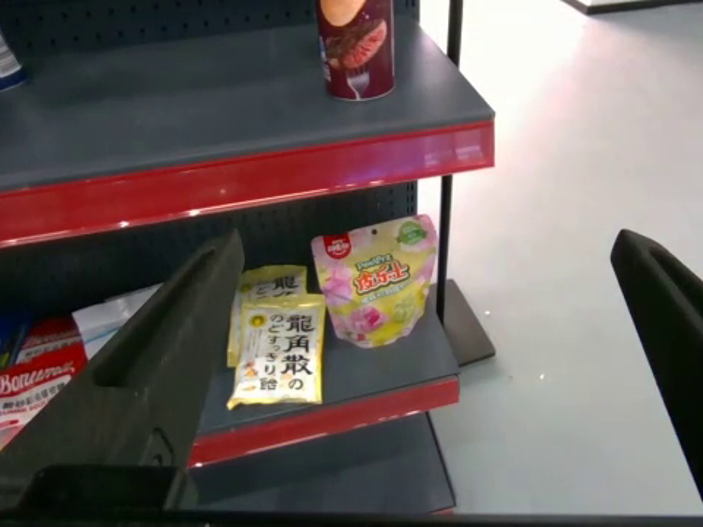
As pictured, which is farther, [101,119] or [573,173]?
[573,173]

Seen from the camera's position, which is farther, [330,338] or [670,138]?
[670,138]

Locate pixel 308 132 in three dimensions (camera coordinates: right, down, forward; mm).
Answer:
(-35, -109, 406)

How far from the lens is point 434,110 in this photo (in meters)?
0.427

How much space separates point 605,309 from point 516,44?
2198 mm

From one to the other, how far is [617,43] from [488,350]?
2700 mm

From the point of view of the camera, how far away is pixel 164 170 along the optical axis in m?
0.388

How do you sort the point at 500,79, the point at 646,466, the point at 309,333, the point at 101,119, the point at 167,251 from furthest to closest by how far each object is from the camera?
the point at 500,79 > the point at 646,466 > the point at 167,251 > the point at 309,333 > the point at 101,119

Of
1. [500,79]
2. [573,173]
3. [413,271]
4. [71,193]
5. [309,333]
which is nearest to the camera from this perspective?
[71,193]

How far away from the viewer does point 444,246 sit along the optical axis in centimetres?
116.2

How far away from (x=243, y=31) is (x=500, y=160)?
1.753m

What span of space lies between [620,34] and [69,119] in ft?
12.020

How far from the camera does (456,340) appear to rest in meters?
1.398

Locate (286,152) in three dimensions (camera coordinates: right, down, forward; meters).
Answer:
(-0.052, -0.090, 0.397)

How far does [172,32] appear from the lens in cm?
60.0

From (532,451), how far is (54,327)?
42.99 inches

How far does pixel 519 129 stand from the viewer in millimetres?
2326

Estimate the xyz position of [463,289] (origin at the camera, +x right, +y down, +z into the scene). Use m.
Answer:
(0.385, 0.089, 1.625)

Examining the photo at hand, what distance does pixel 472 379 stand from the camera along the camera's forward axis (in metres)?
1.361

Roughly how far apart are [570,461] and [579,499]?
92 mm

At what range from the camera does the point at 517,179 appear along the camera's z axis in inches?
80.61

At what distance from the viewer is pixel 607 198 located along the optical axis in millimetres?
1931

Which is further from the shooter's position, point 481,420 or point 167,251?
point 481,420
